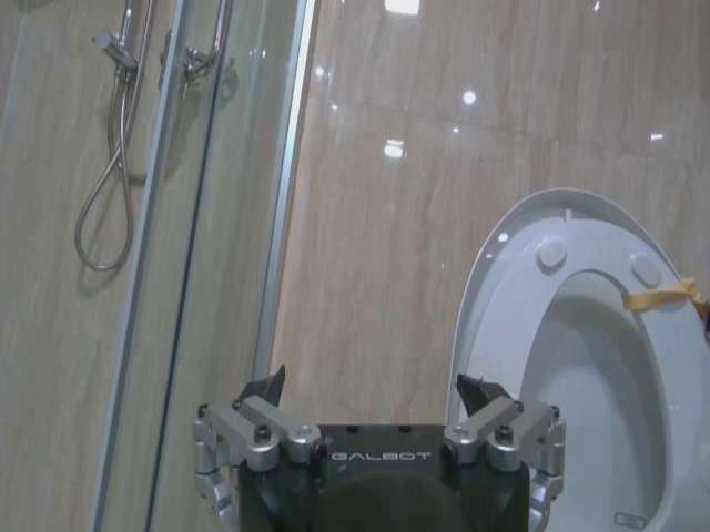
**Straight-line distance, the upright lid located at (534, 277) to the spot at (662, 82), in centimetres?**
It comes to 70.9 cm.

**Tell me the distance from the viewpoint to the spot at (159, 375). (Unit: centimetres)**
Its depth is about 45.1 cm.

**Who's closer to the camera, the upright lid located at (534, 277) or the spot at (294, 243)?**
the upright lid located at (534, 277)

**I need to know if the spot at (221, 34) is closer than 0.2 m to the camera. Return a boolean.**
False

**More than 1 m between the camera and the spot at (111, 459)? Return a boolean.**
False

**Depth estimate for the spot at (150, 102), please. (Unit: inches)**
About 39.0 in from the camera.

